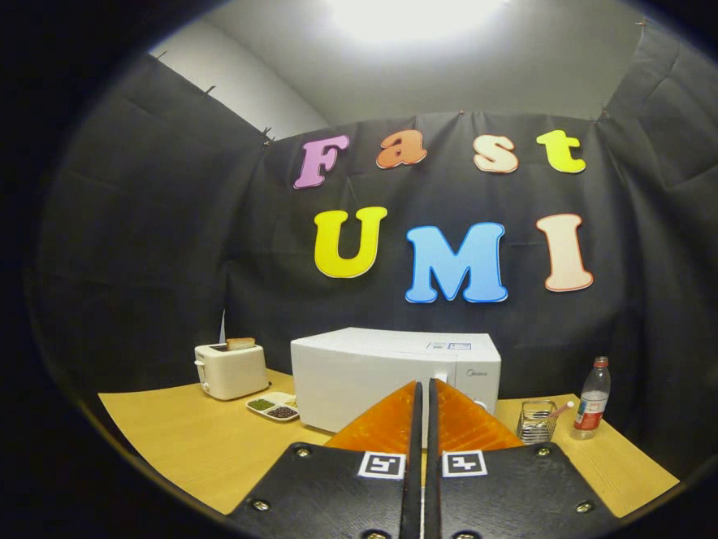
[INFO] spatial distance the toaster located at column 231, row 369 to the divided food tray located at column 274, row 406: 16.7 centimeters.
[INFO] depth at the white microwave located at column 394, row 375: 41.0 centimeters.
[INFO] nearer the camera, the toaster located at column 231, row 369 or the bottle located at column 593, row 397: The bottle.
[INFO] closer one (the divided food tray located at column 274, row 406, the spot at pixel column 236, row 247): The divided food tray located at column 274, row 406.
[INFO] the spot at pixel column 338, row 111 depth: 230.5 centimeters.
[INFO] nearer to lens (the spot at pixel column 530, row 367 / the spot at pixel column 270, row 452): The spot at pixel column 270, row 452.
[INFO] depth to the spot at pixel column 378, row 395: 41.9 centimeters.
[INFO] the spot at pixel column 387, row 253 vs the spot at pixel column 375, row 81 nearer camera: The spot at pixel column 387, row 253.
